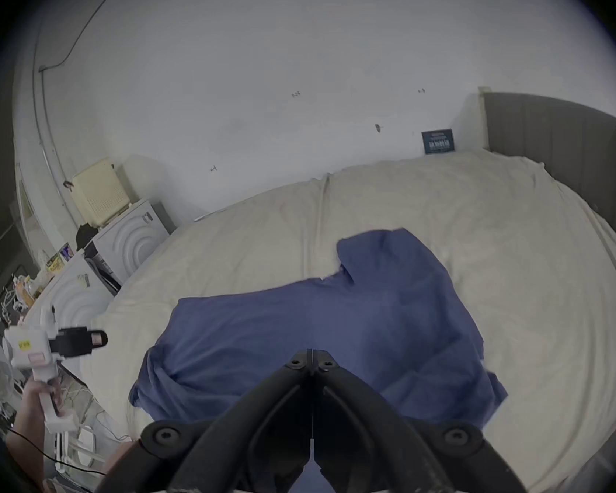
depth of the spot at pixel [462, 201]
Looks like 448 millimeters.
What's nearer the camera in this picture, the spot at pixel [255, 335] or the spot at pixel [282, 378]?
The spot at pixel [282, 378] is the nearer one.
is the spot at pixel [201, 258] behind the spot at pixel [386, 236] depth-wise
True or false?
True
Find the depth of the spot at pixel [375, 399].
59 millimeters.
Depth to the spot at pixel [291, 304], please.
About 365 millimeters.
